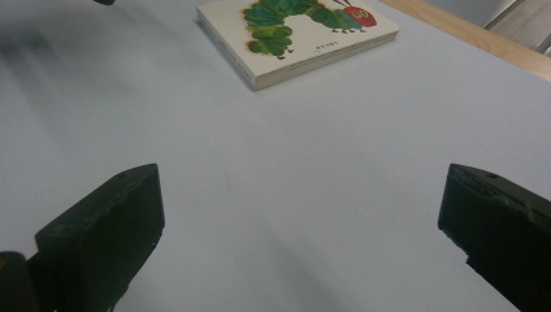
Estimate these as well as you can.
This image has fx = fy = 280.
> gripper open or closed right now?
Open.
> Depth check: which is nearer the camera, the spot at pixel column 224, row 285 or the book located at column 293, row 35?
the spot at pixel column 224, row 285
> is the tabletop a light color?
Yes, it's light.
> Which is nearest the camera out of the spot at pixel column 494, row 273 and the spot at pixel column 472, row 69?
the spot at pixel column 494, row 273
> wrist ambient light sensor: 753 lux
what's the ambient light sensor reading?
The wrist ambient light sensor reads 753 lux.
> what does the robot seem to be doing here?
It looks like the gripper is approaching a children's book on the table, probably to pick it up.
